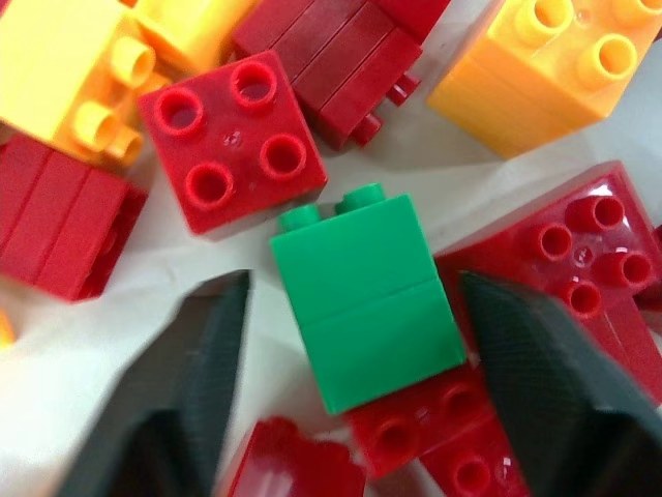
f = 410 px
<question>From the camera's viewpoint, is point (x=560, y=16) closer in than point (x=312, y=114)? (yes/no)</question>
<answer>Yes</answer>
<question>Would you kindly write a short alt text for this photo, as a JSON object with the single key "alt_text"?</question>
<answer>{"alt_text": "Dark gripper fingers on either side of a green toy block, with red and yellow-orange blocks scattered on a pale surface"}</answer>
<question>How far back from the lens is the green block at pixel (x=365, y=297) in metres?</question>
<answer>Roughly 0.09 m</answer>
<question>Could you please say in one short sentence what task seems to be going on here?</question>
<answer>A gripper seems to be reaching to pick up a green toy block from among other blocks.</answer>
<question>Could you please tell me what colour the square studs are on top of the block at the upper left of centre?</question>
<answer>Red, but the studs are round.</answer>
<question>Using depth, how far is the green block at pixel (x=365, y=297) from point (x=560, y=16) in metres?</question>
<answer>Roughly 0.07 m</answer>
